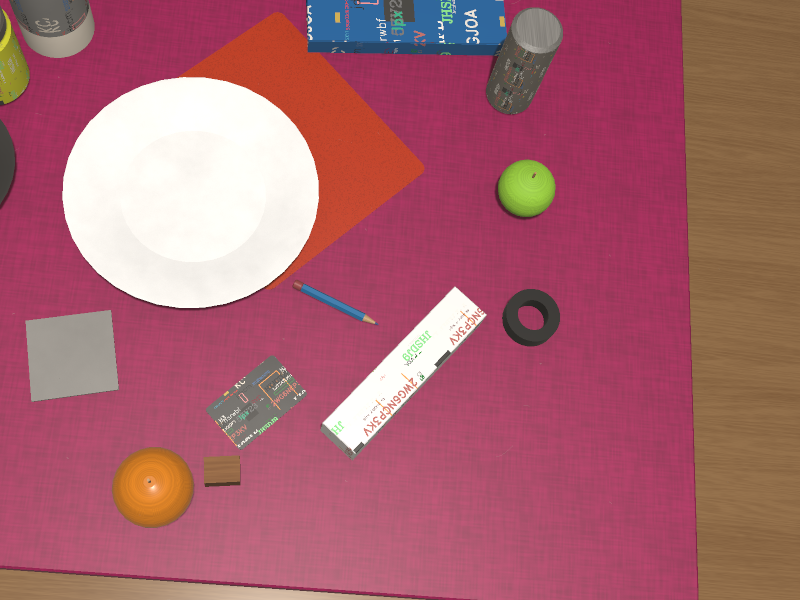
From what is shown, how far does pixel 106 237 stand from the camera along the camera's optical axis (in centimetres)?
104.1

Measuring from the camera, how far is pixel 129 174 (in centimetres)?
107.3

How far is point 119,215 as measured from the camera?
1.057 meters

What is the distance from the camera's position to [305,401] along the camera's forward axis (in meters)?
1.026

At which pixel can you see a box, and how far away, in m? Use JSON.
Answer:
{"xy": [402, 373], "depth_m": 1.008}

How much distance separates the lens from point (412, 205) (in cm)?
110.7

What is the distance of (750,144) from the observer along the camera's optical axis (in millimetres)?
2044

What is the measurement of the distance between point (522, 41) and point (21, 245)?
53.9 cm

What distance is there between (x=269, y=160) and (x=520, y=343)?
32.5 centimetres

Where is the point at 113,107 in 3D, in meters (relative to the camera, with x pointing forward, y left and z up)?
(1.077, 0.297, 0.199)

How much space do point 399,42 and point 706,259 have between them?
101.6cm

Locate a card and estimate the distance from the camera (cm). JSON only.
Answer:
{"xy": [256, 402], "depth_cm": 101.9}

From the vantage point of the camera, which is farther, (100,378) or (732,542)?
(732,542)

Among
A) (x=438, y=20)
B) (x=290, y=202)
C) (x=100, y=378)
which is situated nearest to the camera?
(x=100, y=378)

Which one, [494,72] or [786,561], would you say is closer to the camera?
[494,72]

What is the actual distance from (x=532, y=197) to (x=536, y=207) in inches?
0.53

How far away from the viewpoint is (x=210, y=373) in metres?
1.023

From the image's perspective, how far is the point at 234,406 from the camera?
1015mm

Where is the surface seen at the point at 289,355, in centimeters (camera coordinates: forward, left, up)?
(103.9, 11.0, -5.5)
